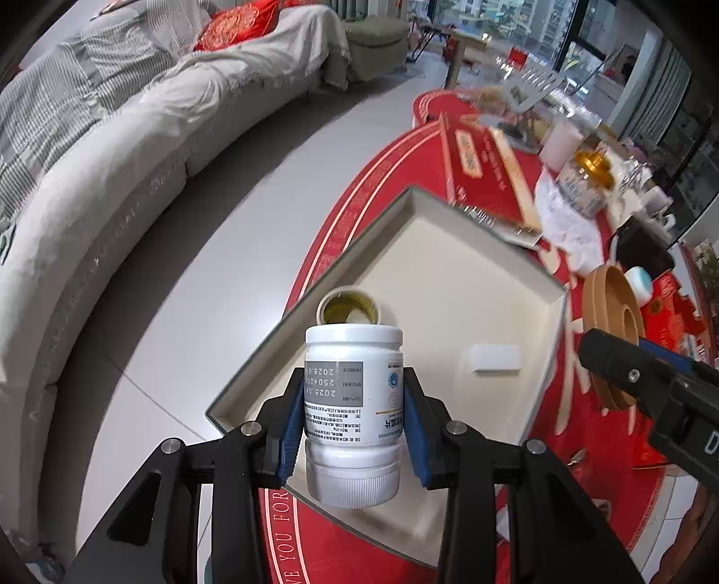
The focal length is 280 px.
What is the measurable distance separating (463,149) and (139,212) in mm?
754

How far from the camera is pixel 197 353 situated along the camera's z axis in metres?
0.632

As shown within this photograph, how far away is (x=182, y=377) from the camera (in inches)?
23.70

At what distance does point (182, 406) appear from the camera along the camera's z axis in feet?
1.876

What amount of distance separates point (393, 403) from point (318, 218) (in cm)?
82.4

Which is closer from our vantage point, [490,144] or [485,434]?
[485,434]

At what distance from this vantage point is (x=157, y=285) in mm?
699

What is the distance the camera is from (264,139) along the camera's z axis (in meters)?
1.014

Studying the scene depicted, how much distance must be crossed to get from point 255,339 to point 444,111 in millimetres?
799

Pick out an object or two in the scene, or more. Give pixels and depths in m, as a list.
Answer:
- tray (551, 288): 0.237 m
- white bottle (353, 404): 0.086 m
- small white block (494, 358): 0.213 m

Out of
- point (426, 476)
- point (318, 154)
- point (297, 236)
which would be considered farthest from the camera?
point (318, 154)

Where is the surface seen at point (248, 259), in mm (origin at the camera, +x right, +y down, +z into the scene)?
(-303, -139, 758)

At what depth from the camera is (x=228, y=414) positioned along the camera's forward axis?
0.606ft

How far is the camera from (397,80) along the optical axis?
4.960ft

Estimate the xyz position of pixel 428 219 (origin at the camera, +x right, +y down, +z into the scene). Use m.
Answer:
(0.083, -0.096, 0.285)

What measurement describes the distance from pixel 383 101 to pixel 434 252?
1.538 m

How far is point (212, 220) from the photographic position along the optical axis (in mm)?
811

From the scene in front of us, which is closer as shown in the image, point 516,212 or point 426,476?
point 426,476
